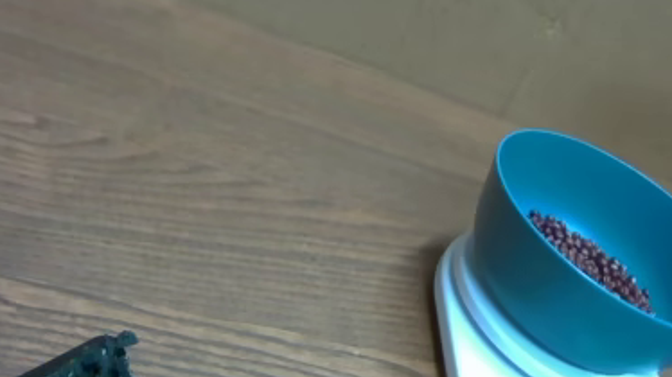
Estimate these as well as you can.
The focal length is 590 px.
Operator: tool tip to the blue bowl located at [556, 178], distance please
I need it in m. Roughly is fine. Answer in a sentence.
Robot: The distance separating the blue bowl from the fingertips is 0.34 m.
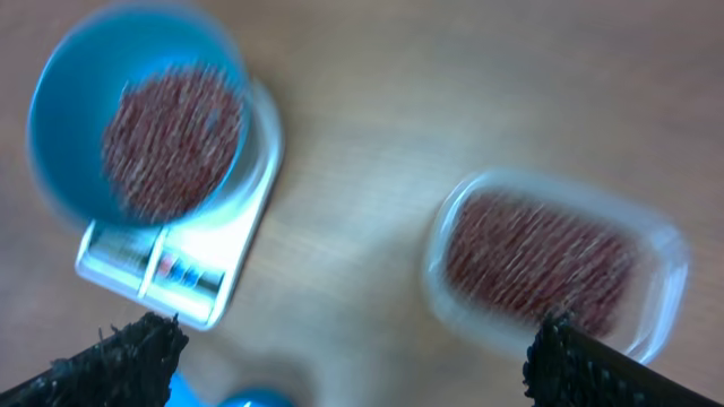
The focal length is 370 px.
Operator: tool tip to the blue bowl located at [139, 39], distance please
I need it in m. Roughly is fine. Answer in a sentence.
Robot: The distance separating the blue bowl located at [139, 39] from the fingertips is 0.30 m.
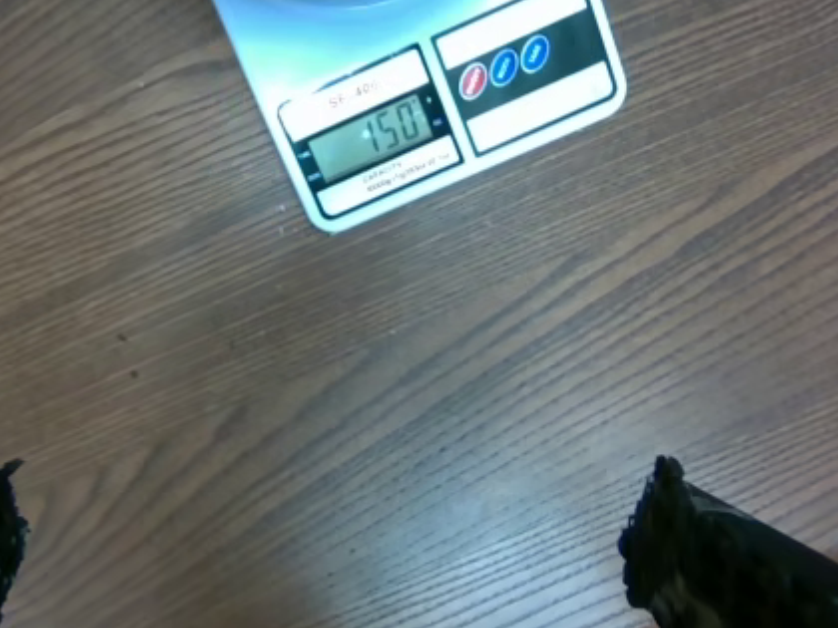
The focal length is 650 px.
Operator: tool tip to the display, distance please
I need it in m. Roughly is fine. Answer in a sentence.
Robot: The distance separating the display from the fingertips is 0.22 m.
